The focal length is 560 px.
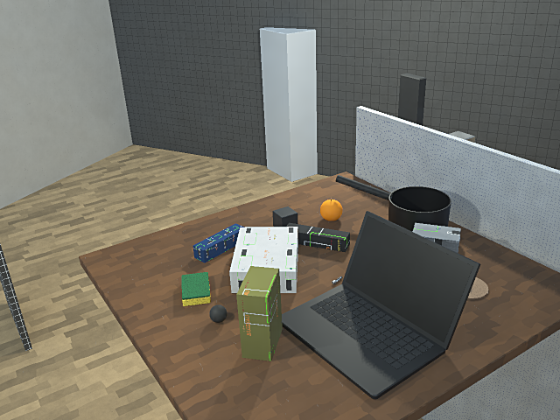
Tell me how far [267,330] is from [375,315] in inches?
10.77

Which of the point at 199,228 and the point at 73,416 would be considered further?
the point at 73,416

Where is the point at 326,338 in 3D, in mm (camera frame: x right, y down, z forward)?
(99, 271, 1181)

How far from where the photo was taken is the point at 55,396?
230.2 cm

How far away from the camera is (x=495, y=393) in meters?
1.764

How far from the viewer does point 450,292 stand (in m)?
1.140

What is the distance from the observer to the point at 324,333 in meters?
1.194

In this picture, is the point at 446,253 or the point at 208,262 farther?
the point at 208,262

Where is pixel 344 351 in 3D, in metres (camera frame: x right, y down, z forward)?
(0.131, 0.289, 1.142)

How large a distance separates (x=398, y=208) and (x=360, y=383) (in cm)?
59.9

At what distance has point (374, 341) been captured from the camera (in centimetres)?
116.4

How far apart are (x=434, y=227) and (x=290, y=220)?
403mm

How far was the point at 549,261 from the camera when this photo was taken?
146.5cm

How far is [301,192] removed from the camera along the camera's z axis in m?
1.865

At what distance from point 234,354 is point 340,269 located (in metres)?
0.398

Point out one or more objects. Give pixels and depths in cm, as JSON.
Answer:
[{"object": "ball", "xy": [218, 313], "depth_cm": 123.8}, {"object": "box", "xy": [217, 243], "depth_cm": 150.4}, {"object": "laptop", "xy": [387, 307], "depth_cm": 125.3}]

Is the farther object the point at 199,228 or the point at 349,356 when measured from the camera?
the point at 199,228

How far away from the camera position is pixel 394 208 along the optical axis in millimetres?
1545
